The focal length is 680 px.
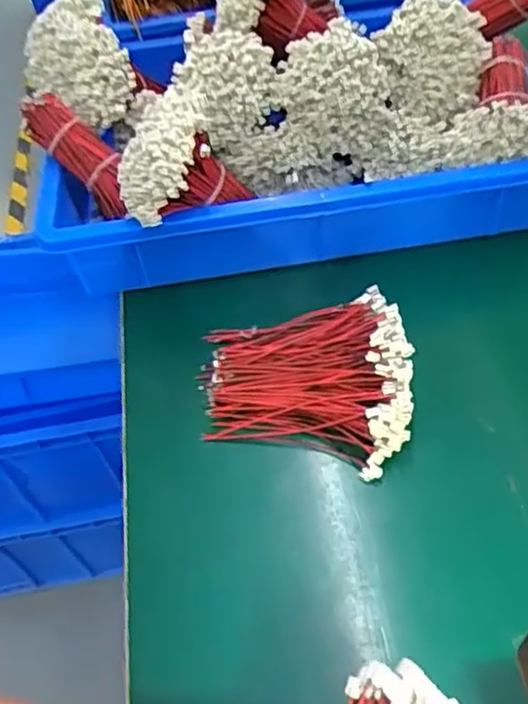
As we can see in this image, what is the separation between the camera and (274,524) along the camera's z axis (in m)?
0.436

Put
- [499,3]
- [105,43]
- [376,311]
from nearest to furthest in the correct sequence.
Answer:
[376,311] → [105,43] → [499,3]

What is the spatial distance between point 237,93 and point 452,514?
36.6 centimetres

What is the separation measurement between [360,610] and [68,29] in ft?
1.610

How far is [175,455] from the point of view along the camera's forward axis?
1.558 ft

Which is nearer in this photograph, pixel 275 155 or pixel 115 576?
pixel 275 155

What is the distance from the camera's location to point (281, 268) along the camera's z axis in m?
0.587

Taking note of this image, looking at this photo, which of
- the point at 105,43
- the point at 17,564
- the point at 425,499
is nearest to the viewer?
the point at 425,499

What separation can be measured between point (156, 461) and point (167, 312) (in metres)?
0.150

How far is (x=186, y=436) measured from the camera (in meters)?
0.483

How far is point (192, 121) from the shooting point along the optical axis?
0.478 meters

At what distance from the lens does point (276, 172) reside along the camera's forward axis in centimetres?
57.7

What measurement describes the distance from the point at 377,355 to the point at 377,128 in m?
0.211

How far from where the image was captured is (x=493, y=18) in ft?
2.144

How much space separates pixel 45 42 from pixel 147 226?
0.192m

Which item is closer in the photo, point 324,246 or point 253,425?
point 253,425

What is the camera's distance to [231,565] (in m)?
0.425

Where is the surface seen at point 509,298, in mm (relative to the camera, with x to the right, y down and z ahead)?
(221, -48, 601)

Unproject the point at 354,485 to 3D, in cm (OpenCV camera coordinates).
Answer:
(6.1, 9.0, 45.0)

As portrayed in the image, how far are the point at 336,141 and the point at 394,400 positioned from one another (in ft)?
0.769

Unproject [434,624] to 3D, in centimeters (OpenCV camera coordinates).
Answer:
(10.1, 16.1, 38.7)

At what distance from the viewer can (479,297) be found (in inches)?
23.74
